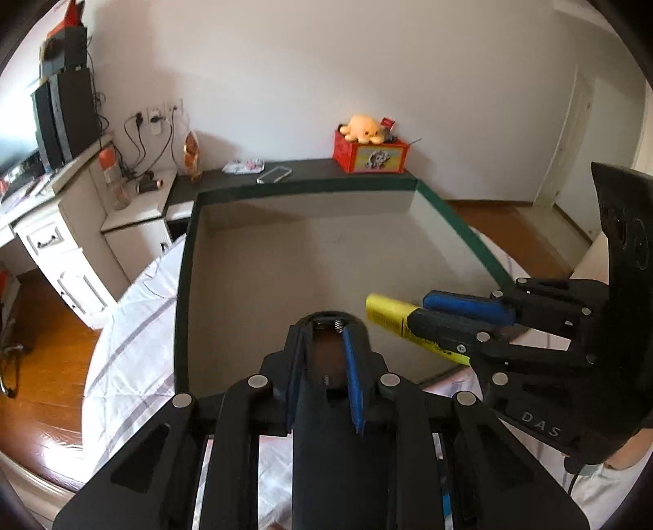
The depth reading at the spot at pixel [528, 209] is 2223 mm.
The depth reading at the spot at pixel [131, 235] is 775 mm.
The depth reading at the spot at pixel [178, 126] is 864 mm.
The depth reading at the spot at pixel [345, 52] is 842 mm.
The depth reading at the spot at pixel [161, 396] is 147 mm.
